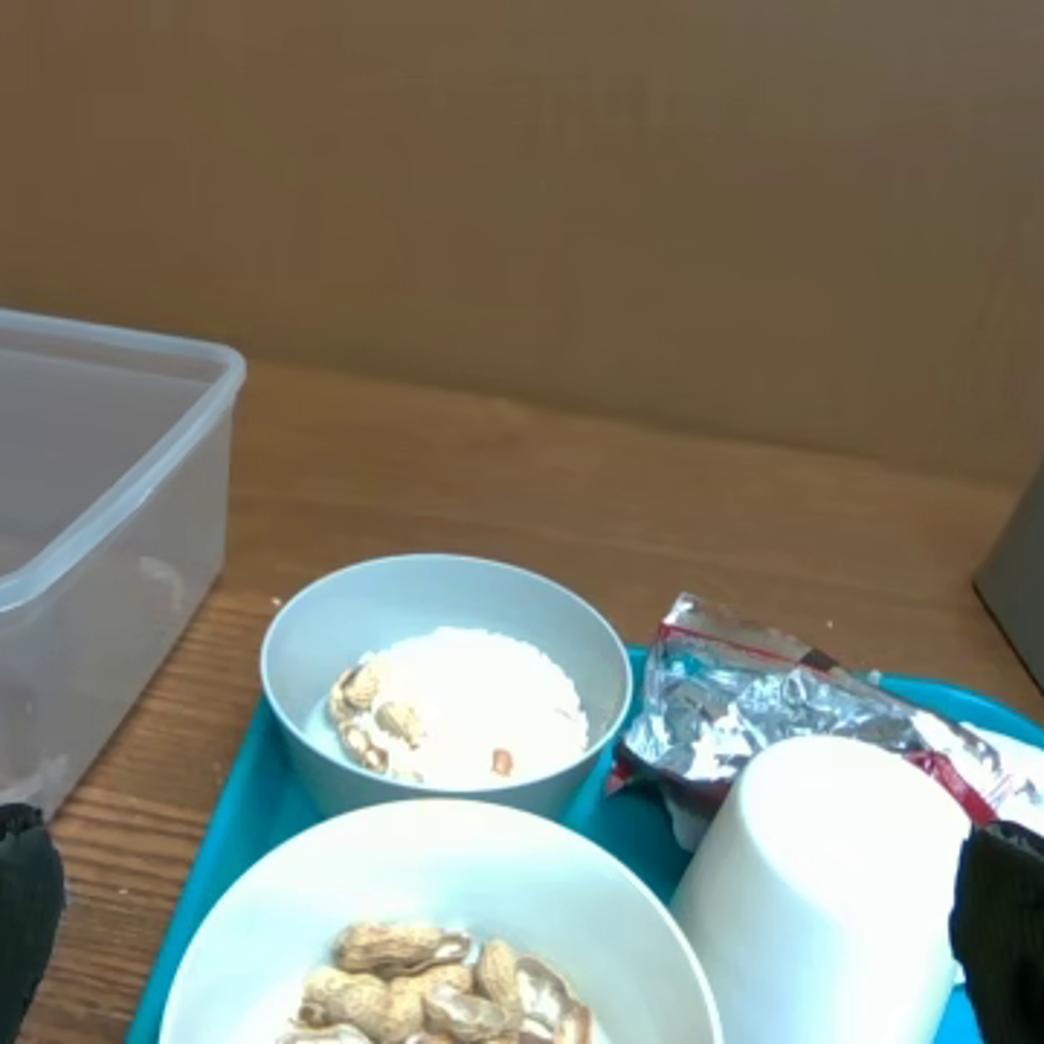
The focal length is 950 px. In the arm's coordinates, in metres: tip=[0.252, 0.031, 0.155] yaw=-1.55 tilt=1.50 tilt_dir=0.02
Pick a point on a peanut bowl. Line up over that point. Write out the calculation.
Peanut bowl: at (445, 943)
Going straight down, the gripper lands: below the picture
Error right in the picture ≈ 0.003 m
Error up in the picture ≈ 0.094 m
Picture right, in the arm's axes = (cos(yaw), sin(yaw)) = (cos(-1.55), sin(-1.55)) = (0.021, -1.000)
Picture up, in the arm's axes = (-sin(yaw), cos(yaw)) = (1.000, 0.021)
Move = error right * picture right + error up * picture up = 0.003 * (0.021, -1.000) + 0.094 * (1.000, 0.021) = (0.094, -0.001) m
Goal = tip + move = (0.252, 0.031) + (0.094, -0.001) = (0.346, 0.030) m
Length of the move = sqrt(0.094^2 + (-0.001)^2) = 0.094 m
Lined up before moving (within 0.02 m)? 0.094 >= 0.02, so no
